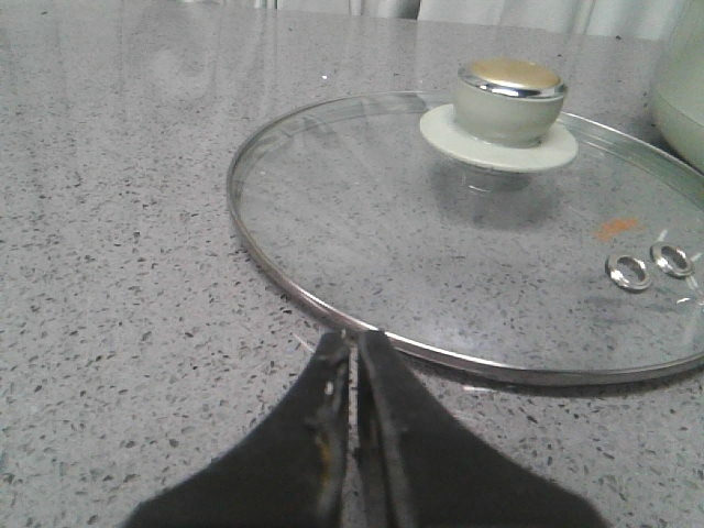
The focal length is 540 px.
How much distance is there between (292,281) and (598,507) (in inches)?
4.65

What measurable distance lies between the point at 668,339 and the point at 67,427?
0.648 ft

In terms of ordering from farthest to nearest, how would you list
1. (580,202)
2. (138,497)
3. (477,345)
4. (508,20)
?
(508,20), (580,202), (477,345), (138,497)

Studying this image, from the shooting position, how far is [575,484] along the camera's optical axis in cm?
14.7

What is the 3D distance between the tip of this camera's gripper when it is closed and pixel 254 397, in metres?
0.055

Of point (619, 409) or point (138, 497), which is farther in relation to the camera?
point (619, 409)

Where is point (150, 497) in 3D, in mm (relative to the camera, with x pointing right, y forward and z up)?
(-49, 134, -63)

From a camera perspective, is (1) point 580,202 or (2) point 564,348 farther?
(1) point 580,202

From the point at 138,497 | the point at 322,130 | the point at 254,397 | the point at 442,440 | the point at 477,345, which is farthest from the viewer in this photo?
the point at 322,130

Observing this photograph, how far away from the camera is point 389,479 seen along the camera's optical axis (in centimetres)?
7.5

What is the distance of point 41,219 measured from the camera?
8.91 inches

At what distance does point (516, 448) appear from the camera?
0.507 ft

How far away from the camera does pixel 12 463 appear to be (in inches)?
5.45

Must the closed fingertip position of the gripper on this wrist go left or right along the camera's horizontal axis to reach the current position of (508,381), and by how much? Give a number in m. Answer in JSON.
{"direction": "right", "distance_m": 0.050}

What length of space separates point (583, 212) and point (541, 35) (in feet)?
1.217

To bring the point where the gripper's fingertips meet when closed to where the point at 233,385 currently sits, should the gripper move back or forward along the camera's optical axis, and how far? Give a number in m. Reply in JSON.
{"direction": "forward", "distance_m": 0.048}

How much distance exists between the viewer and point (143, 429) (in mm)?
149

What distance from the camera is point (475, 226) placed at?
0.250m

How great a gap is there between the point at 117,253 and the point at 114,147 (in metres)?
0.097

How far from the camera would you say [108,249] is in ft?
0.702

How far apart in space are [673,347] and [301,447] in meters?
0.174

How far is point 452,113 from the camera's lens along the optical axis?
256mm

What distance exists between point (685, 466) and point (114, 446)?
15.7 centimetres

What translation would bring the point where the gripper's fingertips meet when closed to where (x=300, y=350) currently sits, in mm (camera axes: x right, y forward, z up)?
(-17, 62, -3)

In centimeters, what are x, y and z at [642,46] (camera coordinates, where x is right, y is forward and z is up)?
(29.9, 56.4, 20.1)

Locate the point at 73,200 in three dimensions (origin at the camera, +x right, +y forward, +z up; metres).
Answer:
(-0.123, 0.240, 0.018)

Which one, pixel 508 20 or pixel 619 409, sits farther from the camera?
pixel 508 20
